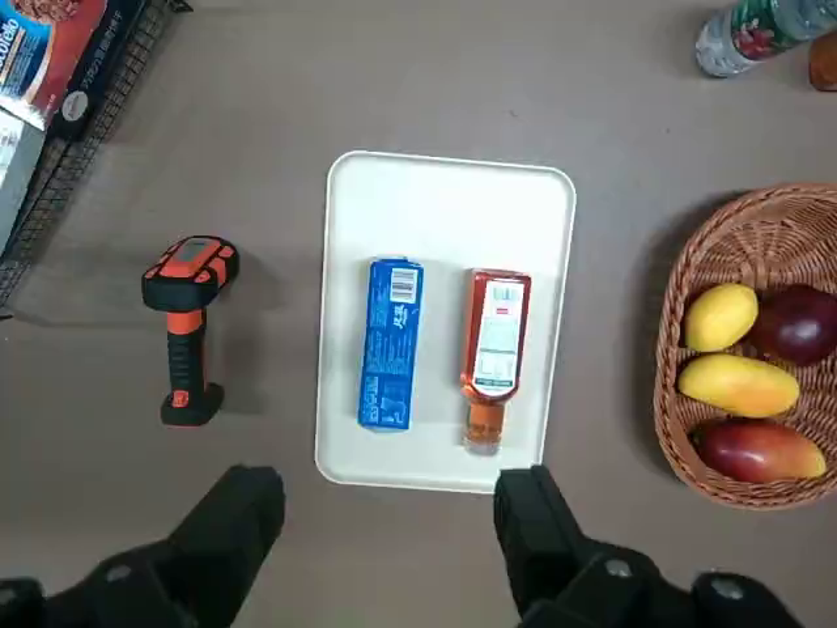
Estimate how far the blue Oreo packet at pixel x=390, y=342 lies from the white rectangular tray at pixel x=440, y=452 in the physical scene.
approx 166 millimetres
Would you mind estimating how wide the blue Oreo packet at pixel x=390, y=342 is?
Just about 53 millimetres.
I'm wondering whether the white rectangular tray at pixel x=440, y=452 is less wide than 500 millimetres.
yep
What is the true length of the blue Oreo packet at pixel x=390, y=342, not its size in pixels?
About 179 millimetres, I think.
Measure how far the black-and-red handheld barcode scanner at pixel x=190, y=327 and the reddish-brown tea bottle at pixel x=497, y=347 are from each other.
Best guess: 307 millimetres.
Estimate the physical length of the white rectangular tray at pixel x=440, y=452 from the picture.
381 millimetres or so.
